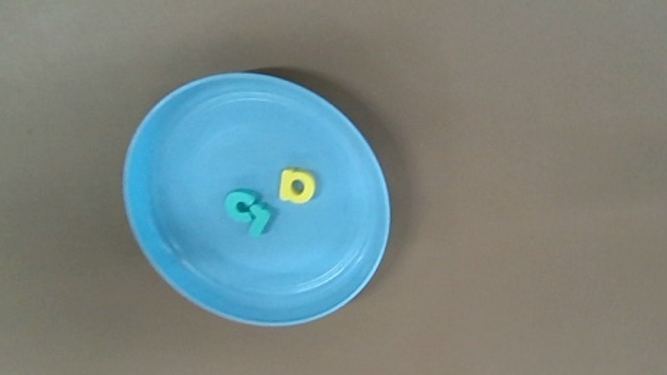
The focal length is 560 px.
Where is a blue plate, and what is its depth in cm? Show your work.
Pixel: (225, 133)
Opposite edges: (159, 102), (353, 296)
Span in pixels = √((353 − 159)² + (296 − 102)²) = 274 px
Real span ≈ 19.7 cm
Depth = focal length × real span ÷ span in pixels = 560 × 19.7 ÷ 274 = 40.3 cm
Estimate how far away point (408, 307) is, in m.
0.458
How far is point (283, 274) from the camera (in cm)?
45.1
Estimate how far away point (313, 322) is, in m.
0.478
